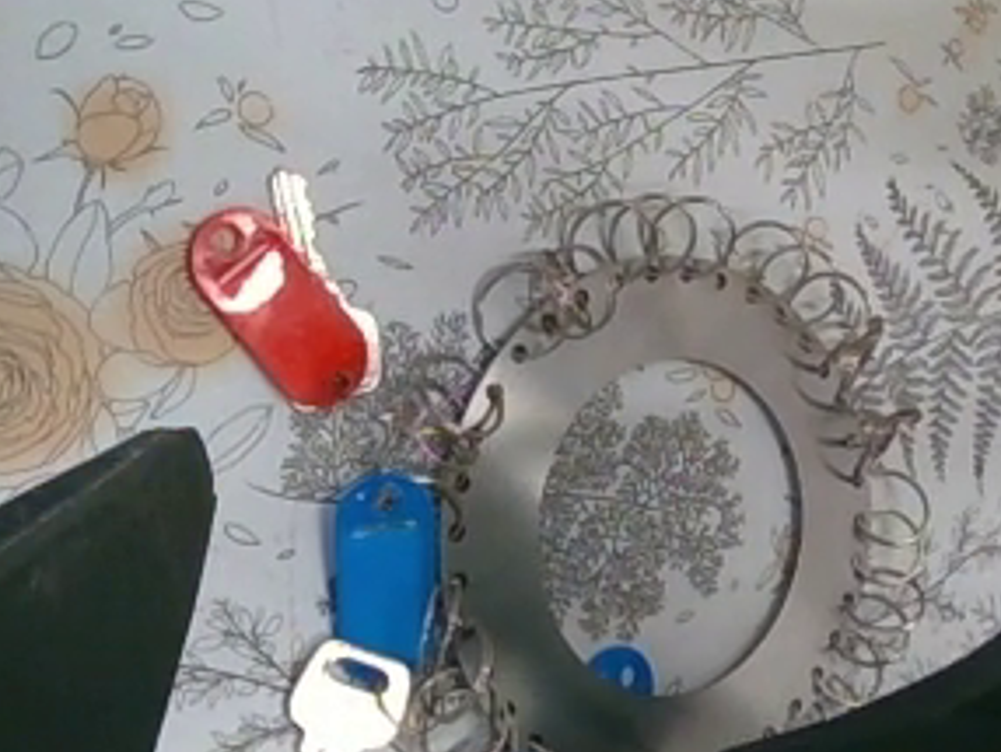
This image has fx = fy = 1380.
> Which way should the camera pan to bring the red key seen at (260,271) to the middle of the frame: left or right?
left
> If a banner gradually covered the image from the bottom up, which of the red key seen at (260,271) or the silver key seen at (351,697) would be hidden first?
the silver key
